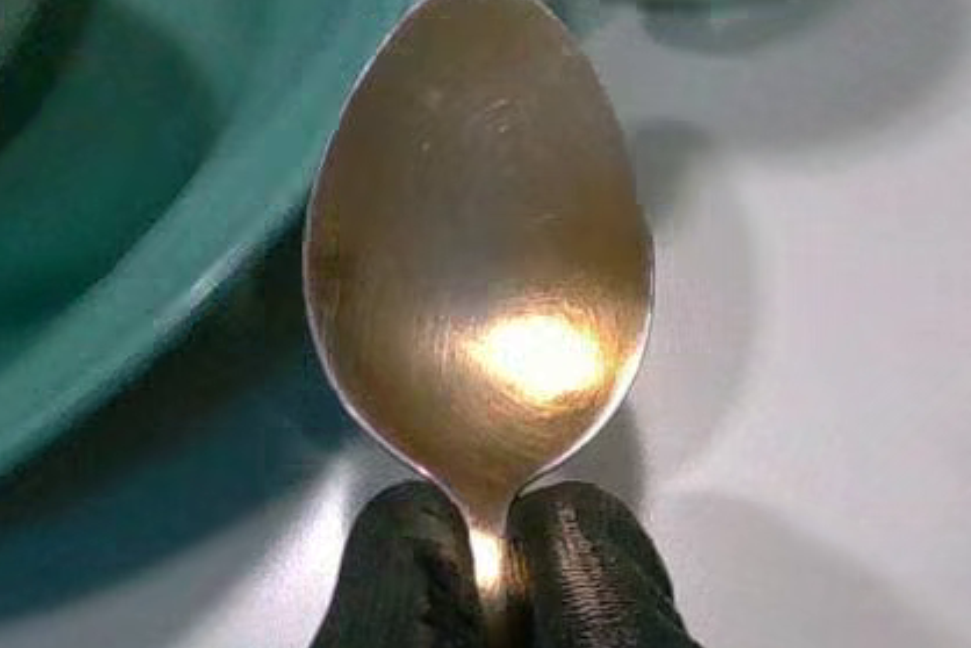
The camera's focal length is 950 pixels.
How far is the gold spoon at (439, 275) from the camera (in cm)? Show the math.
Physical size ≈ 4.4 cm
Opposite edges: (307, 205), (633, 378)
Apparent size = √((633 − 307)² + (378 − 205)²) = 369 px
Depth = focal length × physical size ÷ apparent size = 950 × 4.4 ÷ 369 = 11.3 cm
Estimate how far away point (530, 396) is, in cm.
11.1
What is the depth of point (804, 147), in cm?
14.8
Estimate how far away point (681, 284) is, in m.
0.136
